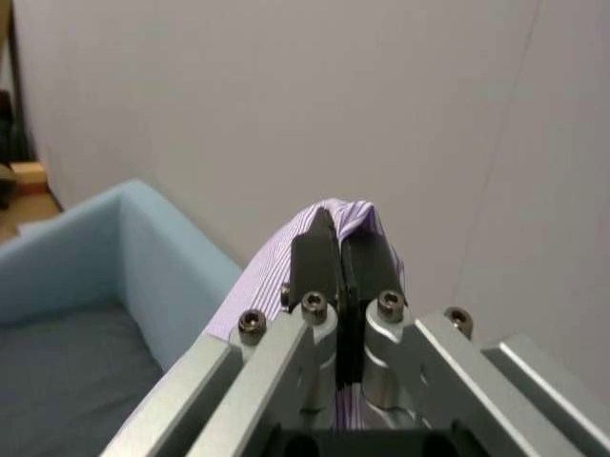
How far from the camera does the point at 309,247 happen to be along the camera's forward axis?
0.121m

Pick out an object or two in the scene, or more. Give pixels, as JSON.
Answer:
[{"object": "wall", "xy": [191, 95]}]

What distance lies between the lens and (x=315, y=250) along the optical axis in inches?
4.69
